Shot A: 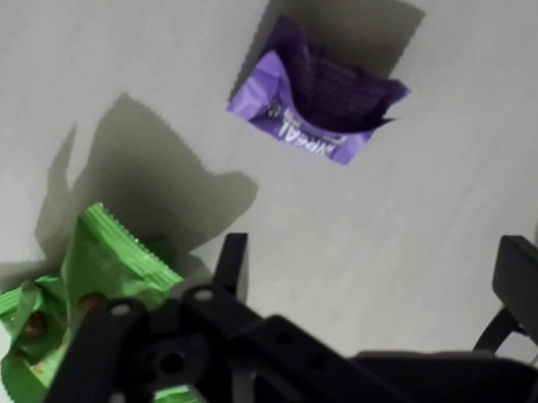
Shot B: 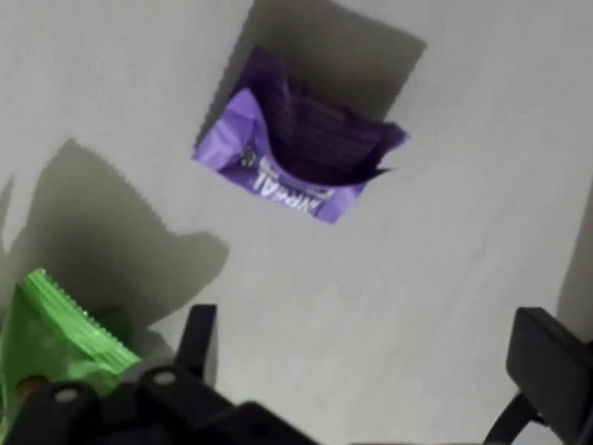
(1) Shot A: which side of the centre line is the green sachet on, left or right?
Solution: left
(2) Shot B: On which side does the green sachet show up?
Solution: left
